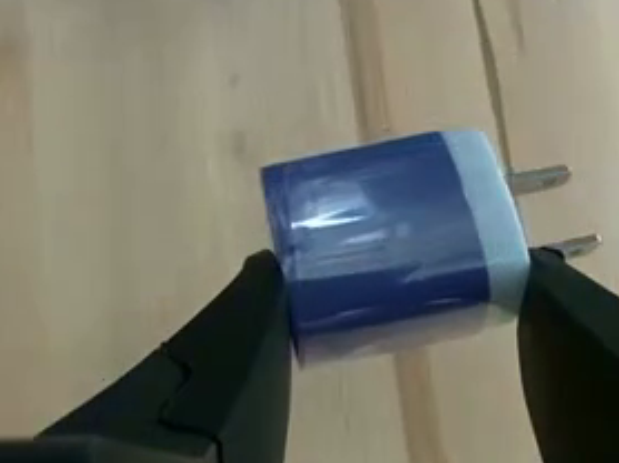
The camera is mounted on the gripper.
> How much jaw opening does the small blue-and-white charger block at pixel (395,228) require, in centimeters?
3.3 centimeters.
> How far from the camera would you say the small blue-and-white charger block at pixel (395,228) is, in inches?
4.0 inches.
